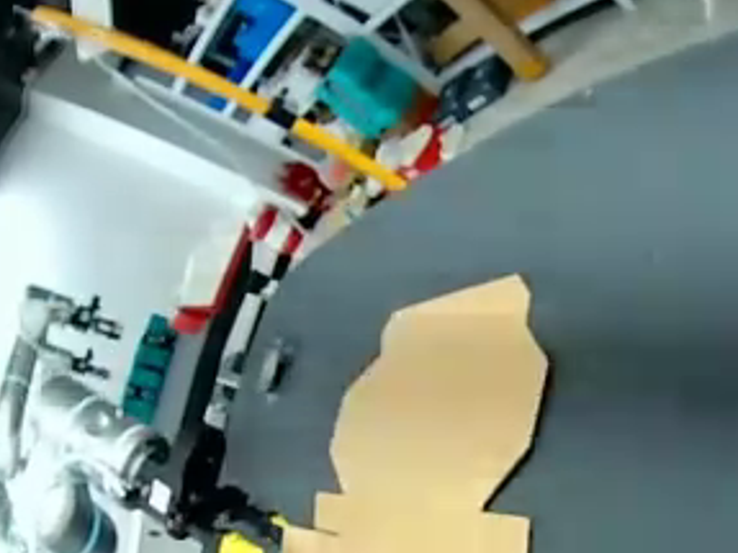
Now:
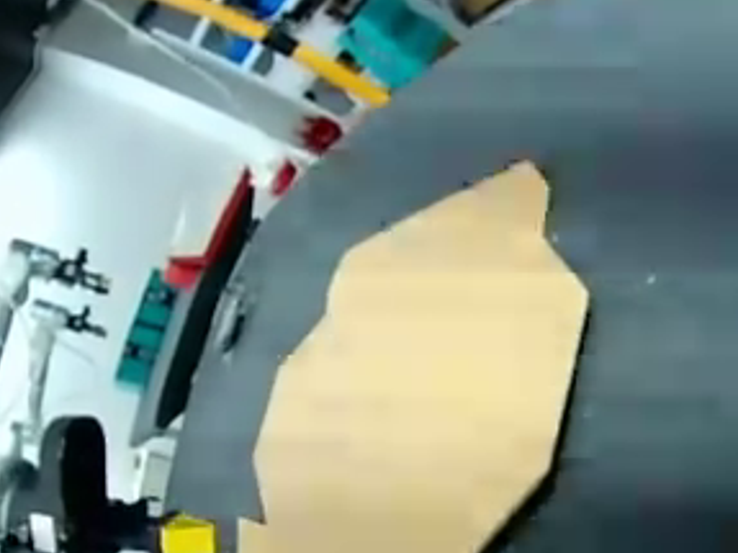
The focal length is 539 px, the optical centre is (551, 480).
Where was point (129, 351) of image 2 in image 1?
[132, 392]
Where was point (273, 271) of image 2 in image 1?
[307, 326]
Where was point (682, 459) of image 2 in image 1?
[589, 434]
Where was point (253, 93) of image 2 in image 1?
[234, 141]
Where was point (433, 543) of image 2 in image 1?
[472, 491]
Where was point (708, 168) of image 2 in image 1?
[604, 290]
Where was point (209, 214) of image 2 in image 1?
[216, 267]
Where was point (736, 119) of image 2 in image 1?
[620, 259]
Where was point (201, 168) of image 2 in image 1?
[187, 214]
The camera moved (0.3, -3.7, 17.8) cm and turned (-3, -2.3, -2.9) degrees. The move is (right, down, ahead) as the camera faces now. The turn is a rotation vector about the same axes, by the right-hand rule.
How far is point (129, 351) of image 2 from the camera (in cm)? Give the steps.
Same point in image 1: (132, 392)
Lens distortion: too large to triangulate
Depth ≈ 153.9 cm
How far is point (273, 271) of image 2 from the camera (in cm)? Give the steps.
Same point in image 1: (307, 326)
Lens distortion: too large to triangulate
Depth ≈ 48.5 cm
